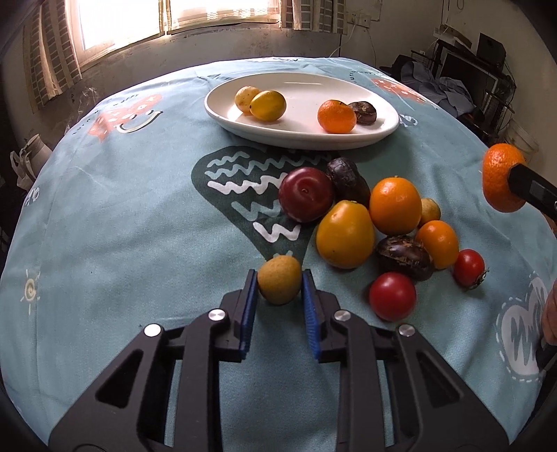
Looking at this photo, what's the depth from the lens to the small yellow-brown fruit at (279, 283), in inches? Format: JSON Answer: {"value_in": 4.3}
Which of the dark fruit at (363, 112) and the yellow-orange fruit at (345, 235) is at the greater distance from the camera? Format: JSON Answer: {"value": "dark fruit"}
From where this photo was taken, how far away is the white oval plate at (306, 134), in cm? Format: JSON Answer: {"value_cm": 16.4}
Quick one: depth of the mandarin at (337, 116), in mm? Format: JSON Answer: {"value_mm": 202}
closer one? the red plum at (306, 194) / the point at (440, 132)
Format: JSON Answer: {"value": "red plum at (306, 194)"}
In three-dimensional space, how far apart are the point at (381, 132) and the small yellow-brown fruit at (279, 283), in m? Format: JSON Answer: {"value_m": 0.168}
